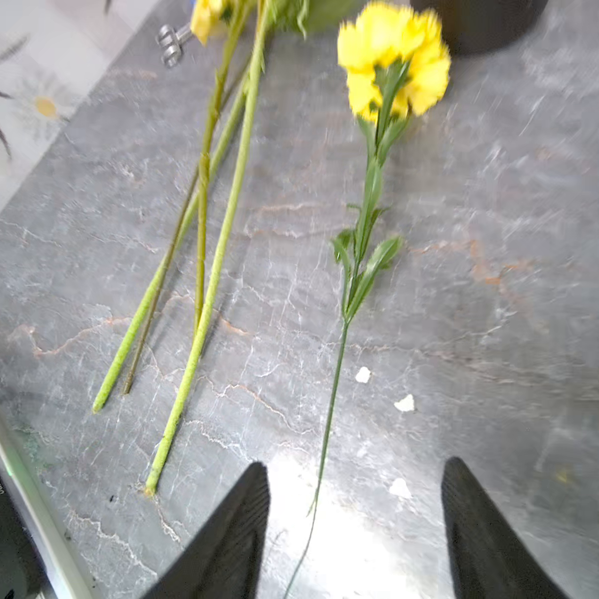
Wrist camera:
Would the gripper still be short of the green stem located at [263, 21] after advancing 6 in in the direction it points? Yes
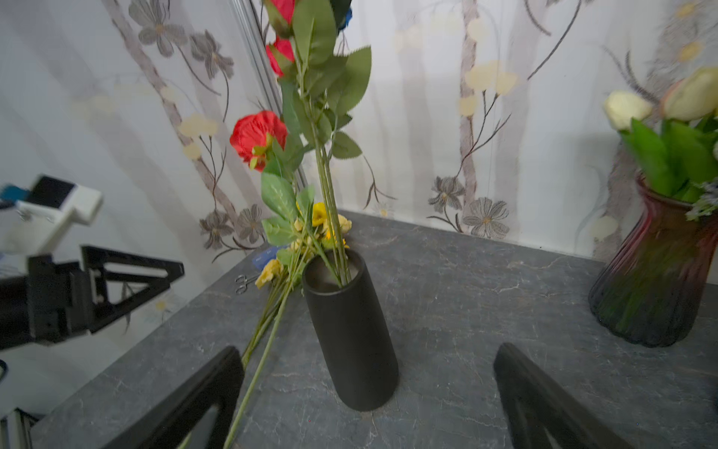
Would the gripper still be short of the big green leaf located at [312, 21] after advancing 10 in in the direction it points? No
